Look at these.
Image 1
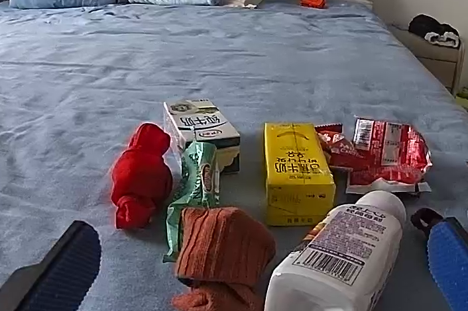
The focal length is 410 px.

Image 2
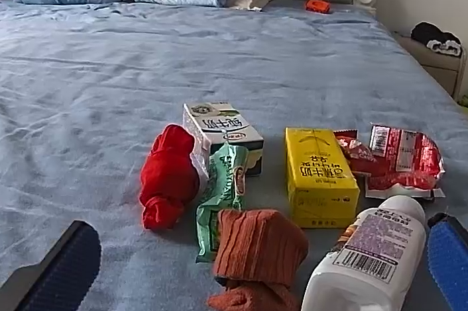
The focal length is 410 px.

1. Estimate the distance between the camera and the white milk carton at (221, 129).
378 mm
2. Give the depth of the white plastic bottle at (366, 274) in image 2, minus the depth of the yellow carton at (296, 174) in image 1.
-116 mm
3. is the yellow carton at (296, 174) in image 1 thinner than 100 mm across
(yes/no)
yes
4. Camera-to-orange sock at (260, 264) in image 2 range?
207 mm
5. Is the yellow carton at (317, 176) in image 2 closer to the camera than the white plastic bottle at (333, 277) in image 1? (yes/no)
no
